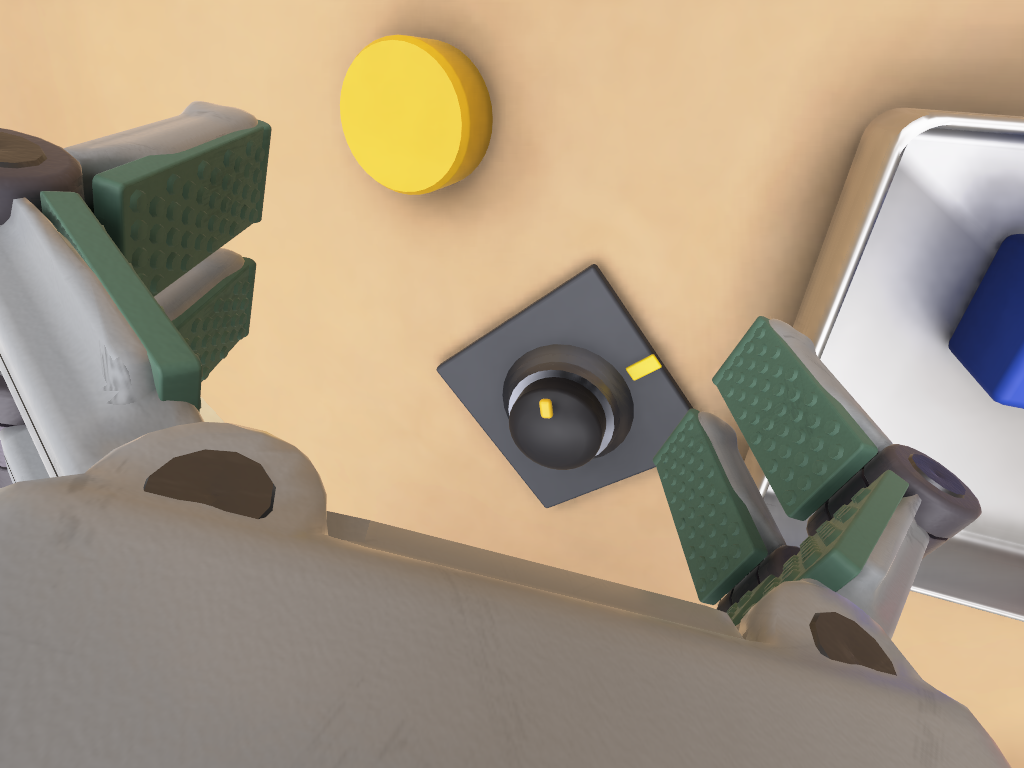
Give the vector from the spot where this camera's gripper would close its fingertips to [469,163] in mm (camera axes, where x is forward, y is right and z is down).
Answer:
(104, -15, -82)

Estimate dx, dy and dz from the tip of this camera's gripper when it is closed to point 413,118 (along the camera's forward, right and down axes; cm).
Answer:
(8.8, -3.7, -9.4)

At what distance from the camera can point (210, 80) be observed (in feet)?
0.888

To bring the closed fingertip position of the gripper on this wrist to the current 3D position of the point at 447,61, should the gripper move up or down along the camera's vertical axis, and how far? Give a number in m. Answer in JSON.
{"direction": "up", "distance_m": 0.110}

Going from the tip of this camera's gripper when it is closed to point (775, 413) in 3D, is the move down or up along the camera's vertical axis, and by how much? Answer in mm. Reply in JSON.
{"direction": "down", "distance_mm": 21}

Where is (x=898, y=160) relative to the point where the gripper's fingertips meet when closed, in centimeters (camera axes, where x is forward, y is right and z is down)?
(3.2, 12.0, -5.3)

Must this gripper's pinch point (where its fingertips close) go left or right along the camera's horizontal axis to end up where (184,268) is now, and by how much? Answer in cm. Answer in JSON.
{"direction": "left", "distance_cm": 5.1}

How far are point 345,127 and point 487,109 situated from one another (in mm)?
61

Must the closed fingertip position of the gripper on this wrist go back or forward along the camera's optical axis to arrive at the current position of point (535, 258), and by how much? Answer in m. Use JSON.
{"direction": "forward", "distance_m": 0.131}

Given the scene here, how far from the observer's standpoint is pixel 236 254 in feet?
0.383

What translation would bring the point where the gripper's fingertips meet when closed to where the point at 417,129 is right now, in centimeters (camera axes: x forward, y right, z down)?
(9.0, -3.6, -9.0)

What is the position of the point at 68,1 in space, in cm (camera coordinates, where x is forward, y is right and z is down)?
(27.5, -23.0, -19.8)

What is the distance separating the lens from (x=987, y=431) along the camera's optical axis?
0.227 m

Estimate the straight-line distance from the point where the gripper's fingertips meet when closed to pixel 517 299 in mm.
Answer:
148

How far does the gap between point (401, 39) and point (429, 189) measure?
2.17 inches

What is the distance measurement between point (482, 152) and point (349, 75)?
61 mm

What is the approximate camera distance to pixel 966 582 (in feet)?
0.755

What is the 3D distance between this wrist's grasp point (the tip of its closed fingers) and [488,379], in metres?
0.165

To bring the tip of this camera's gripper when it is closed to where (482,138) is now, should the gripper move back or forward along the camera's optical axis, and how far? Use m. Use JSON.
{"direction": "forward", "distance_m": 0.102}

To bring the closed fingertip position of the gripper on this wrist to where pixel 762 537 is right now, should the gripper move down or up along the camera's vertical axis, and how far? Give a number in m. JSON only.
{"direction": "down", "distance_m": 0.047}
